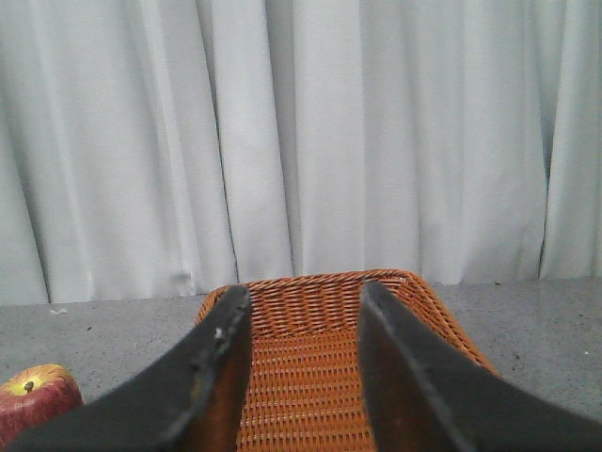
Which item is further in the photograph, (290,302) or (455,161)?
(455,161)

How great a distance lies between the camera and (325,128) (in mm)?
601

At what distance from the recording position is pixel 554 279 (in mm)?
658

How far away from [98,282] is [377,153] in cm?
44.0

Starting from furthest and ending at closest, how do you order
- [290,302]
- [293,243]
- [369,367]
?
[293,243] → [290,302] → [369,367]

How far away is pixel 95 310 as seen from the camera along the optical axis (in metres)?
0.658

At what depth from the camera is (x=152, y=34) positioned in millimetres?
579

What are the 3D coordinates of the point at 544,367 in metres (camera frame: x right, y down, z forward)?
(0.239, 0.158, 0.462)

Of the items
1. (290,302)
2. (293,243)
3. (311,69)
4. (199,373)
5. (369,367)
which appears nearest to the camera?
(199,373)

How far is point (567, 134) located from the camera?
596 mm

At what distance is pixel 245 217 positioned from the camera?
63.5cm

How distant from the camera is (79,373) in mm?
509

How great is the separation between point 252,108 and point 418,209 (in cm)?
26.6

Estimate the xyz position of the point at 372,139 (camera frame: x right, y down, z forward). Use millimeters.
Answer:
(94, -88, 608)

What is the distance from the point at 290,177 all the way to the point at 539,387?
1.231ft

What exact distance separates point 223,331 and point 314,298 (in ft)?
1.472

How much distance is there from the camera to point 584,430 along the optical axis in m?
0.053

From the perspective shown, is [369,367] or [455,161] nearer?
[369,367]

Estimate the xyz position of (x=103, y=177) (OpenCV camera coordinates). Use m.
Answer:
(-0.269, -0.040, 0.636)

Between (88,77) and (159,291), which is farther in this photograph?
(159,291)

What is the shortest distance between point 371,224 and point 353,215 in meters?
0.029

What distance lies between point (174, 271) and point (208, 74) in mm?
280

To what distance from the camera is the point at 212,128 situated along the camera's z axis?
2.011ft
